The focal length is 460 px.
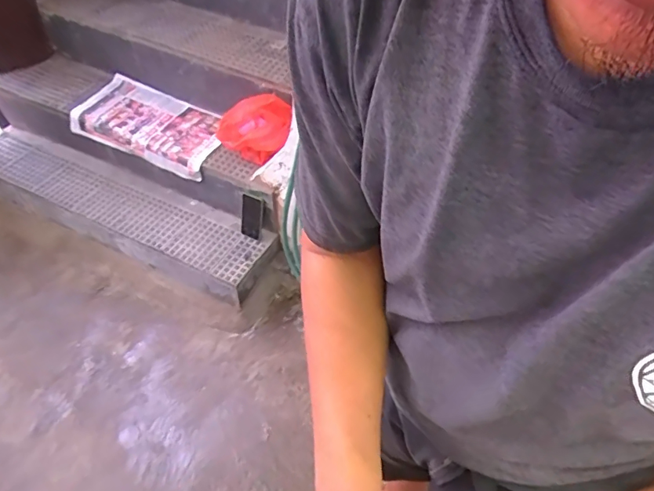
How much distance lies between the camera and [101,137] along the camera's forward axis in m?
1.68

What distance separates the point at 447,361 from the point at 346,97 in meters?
0.22

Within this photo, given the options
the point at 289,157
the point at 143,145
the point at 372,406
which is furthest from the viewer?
the point at 143,145

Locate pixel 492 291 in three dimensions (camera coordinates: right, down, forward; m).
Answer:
(0.106, 0.029, 0.297)

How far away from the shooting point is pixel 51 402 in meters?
1.50

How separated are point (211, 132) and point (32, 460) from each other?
3.788 ft

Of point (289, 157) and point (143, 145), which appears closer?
point (289, 157)

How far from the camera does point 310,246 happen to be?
447mm

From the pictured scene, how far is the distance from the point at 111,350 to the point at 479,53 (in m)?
1.68

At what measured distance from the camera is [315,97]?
31.4 cm

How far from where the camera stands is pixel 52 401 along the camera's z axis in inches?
59.38

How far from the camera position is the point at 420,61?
0.819ft

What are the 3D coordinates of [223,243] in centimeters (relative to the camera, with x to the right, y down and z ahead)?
(-35.8, -0.7, 159.3)

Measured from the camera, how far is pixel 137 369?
1.53m

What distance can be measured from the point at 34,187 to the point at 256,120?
0.96m

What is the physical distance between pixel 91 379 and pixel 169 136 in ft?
2.82

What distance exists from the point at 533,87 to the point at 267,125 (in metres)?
1.31

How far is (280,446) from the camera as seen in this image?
132.2 centimetres

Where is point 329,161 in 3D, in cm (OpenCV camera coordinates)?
(0.2, -6.4, 35.3)

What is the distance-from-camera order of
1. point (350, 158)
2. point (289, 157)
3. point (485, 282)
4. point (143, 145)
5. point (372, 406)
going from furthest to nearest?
point (143, 145) → point (289, 157) → point (372, 406) → point (350, 158) → point (485, 282)

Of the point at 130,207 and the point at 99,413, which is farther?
the point at 130,207

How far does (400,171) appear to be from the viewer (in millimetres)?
289
